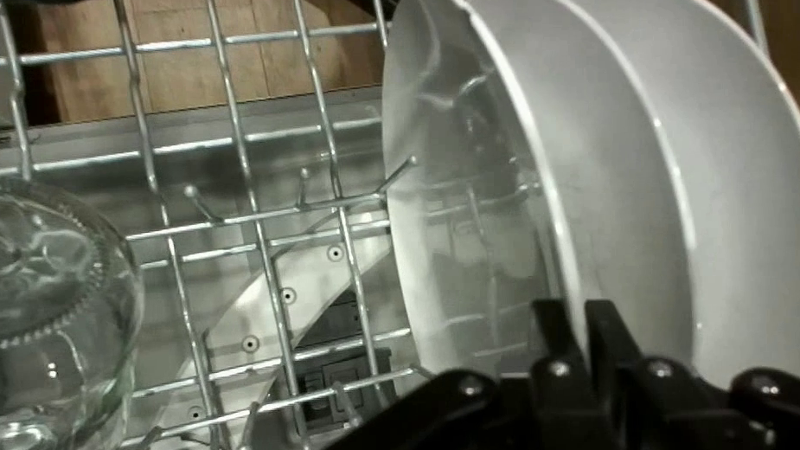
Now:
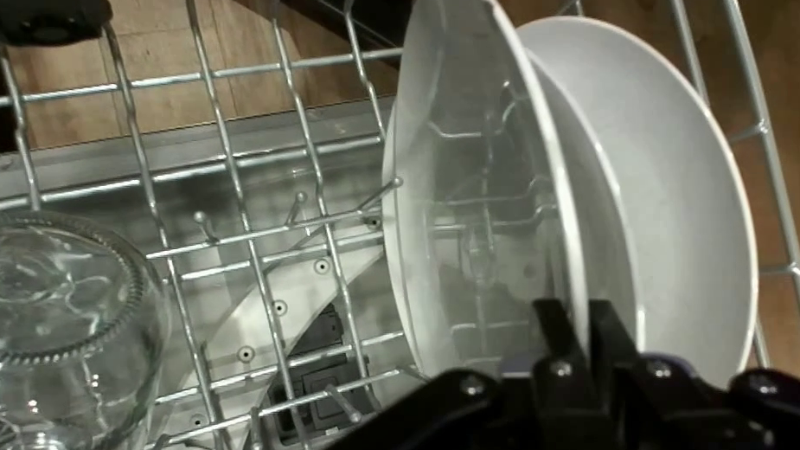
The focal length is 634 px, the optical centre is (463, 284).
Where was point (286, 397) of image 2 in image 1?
[290, 393]
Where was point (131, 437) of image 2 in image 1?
[104, 430]
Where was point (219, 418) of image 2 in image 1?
[218, 411]
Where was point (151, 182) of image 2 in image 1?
[152, 154]
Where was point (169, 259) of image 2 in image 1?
[168, 238]
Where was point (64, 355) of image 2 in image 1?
[11, 341]
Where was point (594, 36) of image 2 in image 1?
out of view
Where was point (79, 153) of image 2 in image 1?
[103, 128]
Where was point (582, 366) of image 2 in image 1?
on the gripper
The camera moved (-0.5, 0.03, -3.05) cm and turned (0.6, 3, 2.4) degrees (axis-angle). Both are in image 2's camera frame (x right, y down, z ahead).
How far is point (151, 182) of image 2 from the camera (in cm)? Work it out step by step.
In image 1: (152, 154)
Lens distortion: small
Corrected for the turn = (152, 154) rotated by (-0.6, -3, -2.4) degrees = (105, 172)
Shift in x = 105 - 151 = -46 px
Pixels from centre = 105 - 463 = -358 px
Depth = (focal length × move right - pixels from centre × move ahead) / shift = (634 × (-0.5) - (-358) × (-3.05)) / (-46) = (-317 - 1091.9) / (-46) = -1408.9 / (-46) = 30.6 cm
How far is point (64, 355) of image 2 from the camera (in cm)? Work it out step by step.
In image 1: (11, 341)
Lens distortion: small
Corrected for the turn = (11, 341) rotated by (-0.6, -3, -2.4) degrees = (-39, 371)
Shift in x = -39 - 64 = -103 px
Pixels from centre = -39 - 463 = -502 px
Depth = (focal length × move right - pixels from centre × move ahead) / shift = (634 × (-0.5) - (-502) × (-3.05)) / (-103) = (-317 - 1531.1) / (-103) = -1848.1 / (-103) = 17.9 cm
